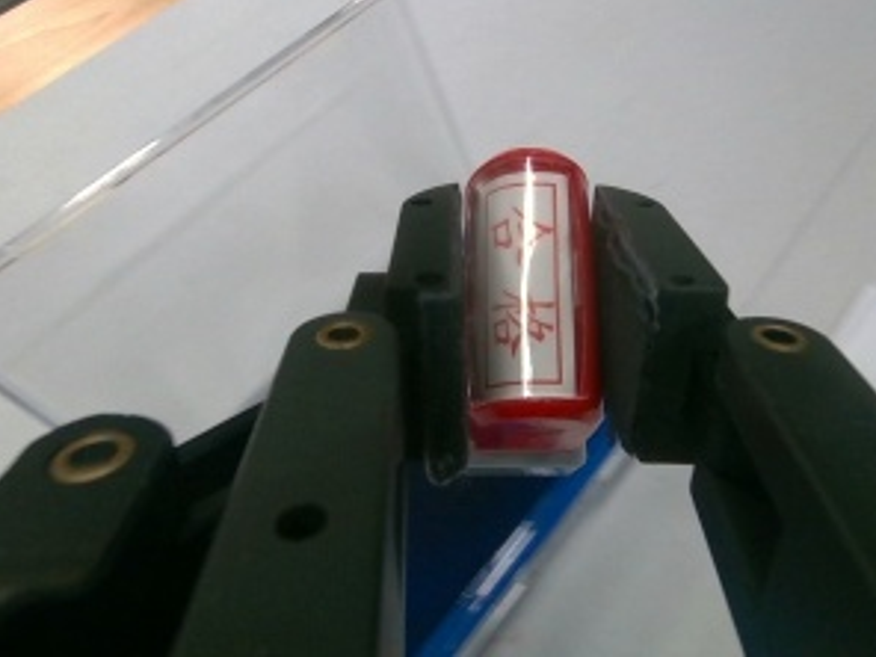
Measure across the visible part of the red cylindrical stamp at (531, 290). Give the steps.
True size: about 5.0 cm
Endpoints: (528, 149), (535, 451)
Apparent size = sqrt((535 - 528)^2 + (451 - 149)^2) = 302 px
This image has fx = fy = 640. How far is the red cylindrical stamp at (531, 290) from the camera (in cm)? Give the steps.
Distance from the camera = focal length * true size / apparent size = 640 * 5.0 / 302 = 10.6 cm
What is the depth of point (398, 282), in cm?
8.6
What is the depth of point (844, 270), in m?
0.230
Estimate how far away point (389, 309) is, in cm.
8.7
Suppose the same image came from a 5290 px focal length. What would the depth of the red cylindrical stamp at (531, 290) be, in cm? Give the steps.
Distance from the camera = focal length * true size / apparent size = 5290 * 5.0 / 302 = 87.6 cm
